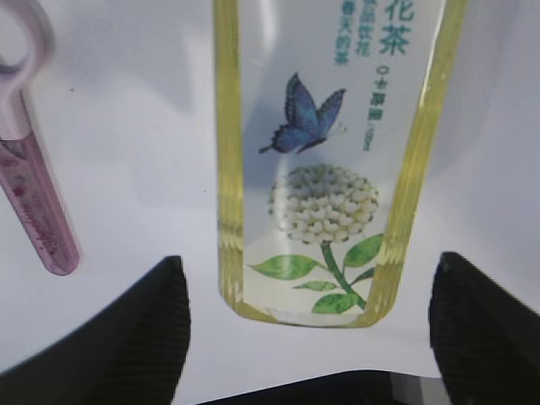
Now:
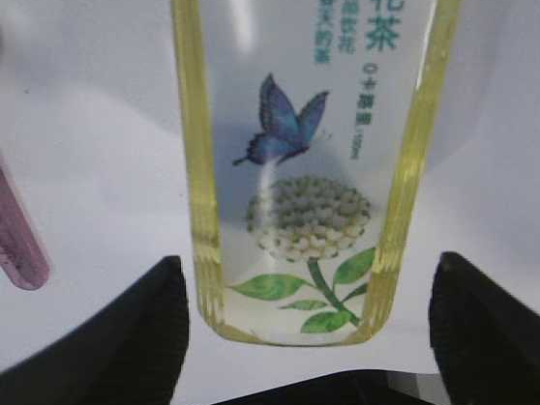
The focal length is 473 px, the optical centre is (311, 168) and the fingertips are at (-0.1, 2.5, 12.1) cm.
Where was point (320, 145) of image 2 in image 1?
[336, 137]
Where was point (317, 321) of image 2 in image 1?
[328, 302]
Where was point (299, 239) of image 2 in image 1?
[314, 222]
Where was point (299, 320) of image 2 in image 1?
[311, 300]
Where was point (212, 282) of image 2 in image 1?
[234, 267]
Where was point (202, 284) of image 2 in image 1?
[225, 269]
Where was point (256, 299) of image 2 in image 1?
[273, 278]
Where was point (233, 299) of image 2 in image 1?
[252, 278]
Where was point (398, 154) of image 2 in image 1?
[405, 149]
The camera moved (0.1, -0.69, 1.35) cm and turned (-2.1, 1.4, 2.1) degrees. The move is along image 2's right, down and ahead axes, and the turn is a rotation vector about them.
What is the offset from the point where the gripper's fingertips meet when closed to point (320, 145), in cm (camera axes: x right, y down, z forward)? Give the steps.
In image 1: (336, 137)
Lens distortion: small
Corrected for the turn = (336, 137) rotated by (2.1, -1.4, -2.1) degrees = (323, 119)
Shift in y = 119 - 145 = -26 px
Pixels from centre = 119 - 168 = -49 px
Depth = (focal length * move down - pixels from centre * move ahead) / shift = (473 * (-0.69) - (-49) * 1.35) / (-26) = (-326.37 - (-66.15)) / (-26) = -260.22 / (-26) = 10.0 cm
Right of the camera = (x - centre x) * depth / focal length = (320 - 311) * 10.0 / 473 = 0.2 cm
Down from the camera = (y - centre y) * depth / focal length = (145 - 168) * 10.0 / 473 = -0.5 cm
Offset = (right, down, depth) - fingertips = (0.2, -0.5, 10.0) - (-0.1, 2.5, 12.1) = (0.3, -3.0, -2.1) cm
Between the fingers? no
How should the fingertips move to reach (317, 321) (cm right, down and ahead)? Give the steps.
In image 1: (328, 302)
Lens distortion: small
Corrected for the turn = (328, 302) rotated by (2.1, -1.4, -2.1) degrees = (321, 283)
Shift in y = 283 - 321 = -38 px
Pixels from centre = 283 - 168 = 115 px
Depth = (focal length * move down - pixels from centre * move ahead) / shift = (473 * (-0.69) - 115 * 1.35) / (-38) = (-326.37 - 155.25) / (-38) = -481.62 / (-38) = 12.7 cm
Right of the camera = (x - centre x) * depth / focal length = (317 - 311) * 12.7 / 473 = 0.2 cm
Down from the camera = (y - centre y) * depth / focal length = (321 - 168) * 12.7 / 473 = 4.1 cm
Offset = (right, down, depth) - fingertips = (0.2, 4.1, 12.7) - (-0.1, 2.5, 12.1) = (0.3, 1.6, 0.6) cm
Between the fingers? maybe
